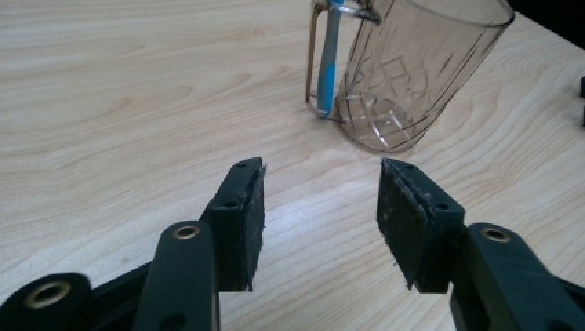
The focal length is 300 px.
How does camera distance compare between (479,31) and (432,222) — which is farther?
(479,31)

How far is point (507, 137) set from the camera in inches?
10.10

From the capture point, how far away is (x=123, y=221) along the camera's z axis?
15.5 centimetres

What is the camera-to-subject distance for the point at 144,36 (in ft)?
0.833

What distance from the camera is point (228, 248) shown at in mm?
76

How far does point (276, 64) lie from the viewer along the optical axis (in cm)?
26.3

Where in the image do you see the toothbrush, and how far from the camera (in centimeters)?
[330,55], 18.8 centimeters

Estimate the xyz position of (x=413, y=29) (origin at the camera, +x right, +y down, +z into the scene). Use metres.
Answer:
(0.061, -0.068, 0.148)

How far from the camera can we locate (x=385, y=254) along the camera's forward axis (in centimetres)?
17.0

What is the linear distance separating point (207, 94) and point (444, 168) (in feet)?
0.609

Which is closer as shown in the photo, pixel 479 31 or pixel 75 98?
pixel 479 31

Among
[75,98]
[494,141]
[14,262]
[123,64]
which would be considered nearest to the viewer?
[14,262]

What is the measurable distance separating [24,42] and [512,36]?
0.531m

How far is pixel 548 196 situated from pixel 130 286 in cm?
27.6

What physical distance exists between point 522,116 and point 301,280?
0.271 metres

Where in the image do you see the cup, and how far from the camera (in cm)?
[407, 75], 16.6 cm

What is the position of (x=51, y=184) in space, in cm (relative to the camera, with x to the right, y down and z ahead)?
(-12.9, 1.0, 16.0)

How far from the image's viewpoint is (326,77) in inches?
7.84

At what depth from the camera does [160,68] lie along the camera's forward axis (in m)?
0.233
